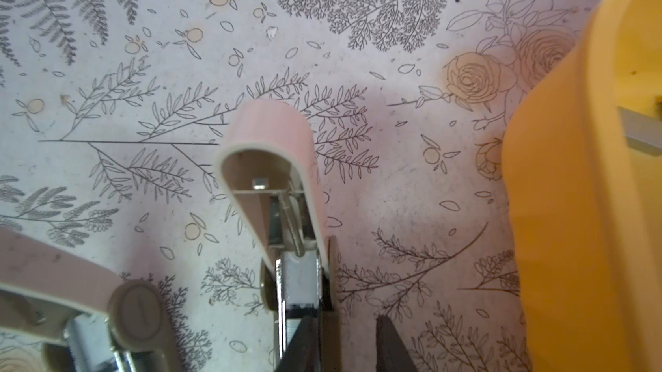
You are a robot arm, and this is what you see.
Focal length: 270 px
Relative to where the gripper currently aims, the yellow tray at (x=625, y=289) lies 5.8 cm right and 4.5 cm up.
